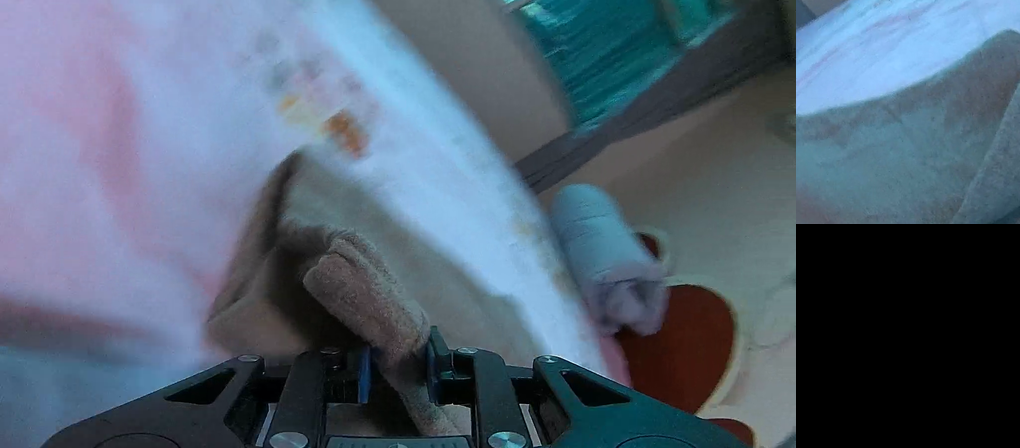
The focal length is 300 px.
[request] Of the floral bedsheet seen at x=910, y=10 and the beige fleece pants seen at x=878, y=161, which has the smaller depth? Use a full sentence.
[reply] Comparing the floral bedsheet seen at x=910, y=10 with the beige fleece pants seen at x=878, y=161, the nearer to the camera is the beige fleece pants.
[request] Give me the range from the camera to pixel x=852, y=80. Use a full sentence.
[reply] In this image, the depth of pixel x=852, y=80 is roughly 44.1 cm.
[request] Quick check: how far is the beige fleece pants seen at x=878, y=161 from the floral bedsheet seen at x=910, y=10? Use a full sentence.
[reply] In the real scene, the beige fleece pants seen at x=878, y=161 and the floral bedsheet seen at x=910, y=10 are separated by 38.9 cm, point to point.
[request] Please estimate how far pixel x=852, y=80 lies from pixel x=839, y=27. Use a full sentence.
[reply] The 3D distance between pixel x=852, y=80 and pixel x=839, y=27 comes to 46.5 cm.
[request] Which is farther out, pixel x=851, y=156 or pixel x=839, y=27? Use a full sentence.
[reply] In terms of distance to the camera, between pixel x=851, y=156 and pixel x=839, y=27 the larger belongs to pixel x=839, y=27.
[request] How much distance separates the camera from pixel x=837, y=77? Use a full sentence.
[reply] The camera's distance to pixel x=837, y=77 comes out to 49.0 cm.
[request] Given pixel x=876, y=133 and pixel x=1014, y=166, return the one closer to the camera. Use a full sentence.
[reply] In the comparison between pixel x=876, y=133 and pixel x=1014, y=166, the closer to the camera is pixel x=1014, y=166.
